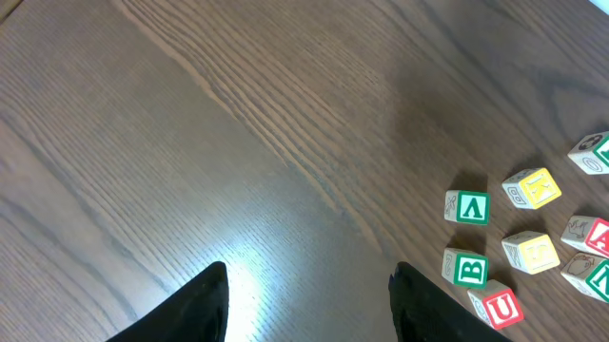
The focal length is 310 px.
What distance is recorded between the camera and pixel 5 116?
14.39 inches

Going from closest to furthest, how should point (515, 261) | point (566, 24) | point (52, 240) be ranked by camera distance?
point (515, 261) → point (566, 24) → point (52, 240)

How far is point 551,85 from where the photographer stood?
1.066 ft

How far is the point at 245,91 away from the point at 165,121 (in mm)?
99

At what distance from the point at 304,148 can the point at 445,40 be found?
0.20 meters

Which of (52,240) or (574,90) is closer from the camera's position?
(574,90)

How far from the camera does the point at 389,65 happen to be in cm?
33.9

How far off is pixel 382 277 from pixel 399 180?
0.340 feet

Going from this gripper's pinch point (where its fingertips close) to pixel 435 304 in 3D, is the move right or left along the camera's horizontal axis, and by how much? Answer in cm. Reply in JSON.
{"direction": "right", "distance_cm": 2.9}

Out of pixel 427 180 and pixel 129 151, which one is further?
pixel 129 151

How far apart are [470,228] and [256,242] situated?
22.6 centimetres

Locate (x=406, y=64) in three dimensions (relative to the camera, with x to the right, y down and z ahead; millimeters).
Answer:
(109, -118, 337)

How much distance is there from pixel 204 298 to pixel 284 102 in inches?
11.30

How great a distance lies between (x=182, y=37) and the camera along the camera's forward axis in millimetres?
357

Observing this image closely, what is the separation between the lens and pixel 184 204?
0.34 meters

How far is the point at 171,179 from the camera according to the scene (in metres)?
0.35

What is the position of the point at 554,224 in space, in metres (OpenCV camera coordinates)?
(0.255, 0.055, 0.315)

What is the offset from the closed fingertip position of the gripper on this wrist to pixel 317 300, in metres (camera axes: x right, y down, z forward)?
(0.012, 0.103, 0.230)

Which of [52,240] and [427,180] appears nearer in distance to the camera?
[427,180]

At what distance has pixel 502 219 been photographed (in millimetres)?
319

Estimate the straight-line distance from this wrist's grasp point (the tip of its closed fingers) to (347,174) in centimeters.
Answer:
24.4

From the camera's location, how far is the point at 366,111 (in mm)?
336

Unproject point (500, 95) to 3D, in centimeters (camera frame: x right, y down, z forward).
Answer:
(20.8, -8.2, 32.8)

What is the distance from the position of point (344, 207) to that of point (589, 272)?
23.3 centimetres

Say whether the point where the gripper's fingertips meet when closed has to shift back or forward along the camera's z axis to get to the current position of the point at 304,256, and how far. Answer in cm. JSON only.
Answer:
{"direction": "forward", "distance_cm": 23.5}

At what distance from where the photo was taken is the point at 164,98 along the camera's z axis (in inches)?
13.90

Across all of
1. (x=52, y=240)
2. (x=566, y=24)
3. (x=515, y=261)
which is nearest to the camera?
(x=515, y=261)
